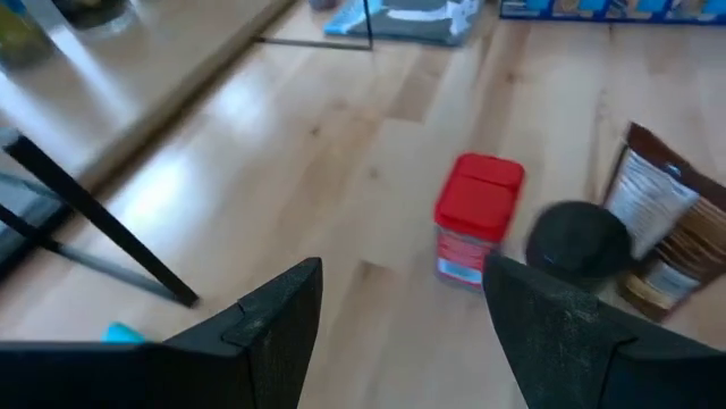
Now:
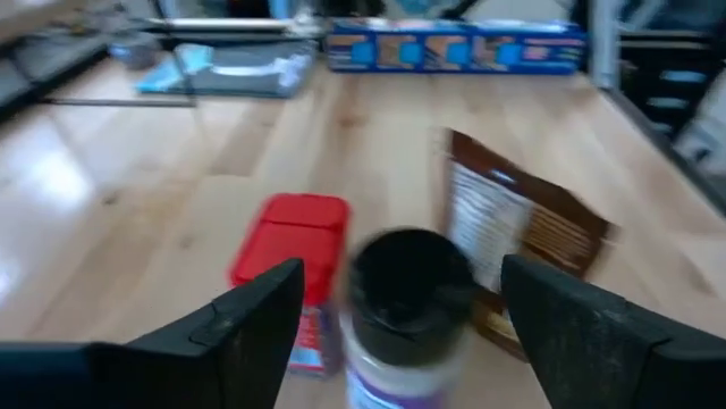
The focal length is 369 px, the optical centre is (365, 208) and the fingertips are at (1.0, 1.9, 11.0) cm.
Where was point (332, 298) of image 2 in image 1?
[507, 238]
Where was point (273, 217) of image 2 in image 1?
[464, 171]
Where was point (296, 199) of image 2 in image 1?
[482, 159]
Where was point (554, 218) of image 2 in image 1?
[713, 210]
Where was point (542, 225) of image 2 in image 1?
[701, 214]
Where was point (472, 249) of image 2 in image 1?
[627, 221]
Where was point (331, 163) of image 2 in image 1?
[494, 118]
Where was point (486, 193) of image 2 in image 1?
[653, 179]
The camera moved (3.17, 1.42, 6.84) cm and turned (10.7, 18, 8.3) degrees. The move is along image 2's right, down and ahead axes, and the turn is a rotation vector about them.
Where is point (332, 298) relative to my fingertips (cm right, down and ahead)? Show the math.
Same point in image 1: (507, 238)
Lens distortion: small
Without the rotation = (507, 238) rotated by (-10.7, -18, -8.3) degrees = (394, 293)
Parallax in x = 394 - 332 = 62 px
Pixels from centre = 394 - 365 = 29 px
Depth = (focal length * move right - pixels from centre * move ahead) / parallax = (369 * 3.17 - 29 * 6.84) / 62 = (1169.73 - 198.36) / 62 = 971.37 / 62 = 15.7 cm
Right of the camera = (x - centre x) * depth / focal length = (332 - 365) * 15.7 / 369 = -1.4 cm
Down from the camera = (y - centre y) * depth / focal length = (298 - 208) * 15.7 / 369 = 3.8 cm
From the fingertips = (right, down, depth) - fingertips = (-1.4, 3.8, 15.7) - (1.0, 1.9, 11.0) = (-2.4, 1.9, 4.7) cm
Is that point where the fingertips would close? no
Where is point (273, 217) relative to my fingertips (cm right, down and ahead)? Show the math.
Same point in image 1: (464, 171)
Lens distortion: small
Without the rotation = (464, 171) rotated by (-10.7, -18, -8.3) degrees = (345, 235)
Parallax in x = 345 - 273 = 72 px
Pixels from centre = 345 - 365 = -20 px
Depth = (focal length * move right - pixels from centre * move ahead) / parallax = (369 * 3.17 - (-20) * 6.84) / 72 = (1169.73 - (-136.8)) / 72 = 1306.53 / 72 = 18.1 cm
Right of the camera = (x - centre x) * depth / focal length = (273 - 365) * 18.1 / 369 = -4.5 cm
Down from the camera = (y - centre y) * depth / focal length = (217 - 208) * 18.1 / 369 = 0.4 cm
From the fingertips = (right, down, depth) - fingertips = (-4.5, 0.4, 18.1) - (1.0, 1.9, 11.0) = (-5.5, -1.5, 7.1) cm
Is that point where the fingertips would close? no
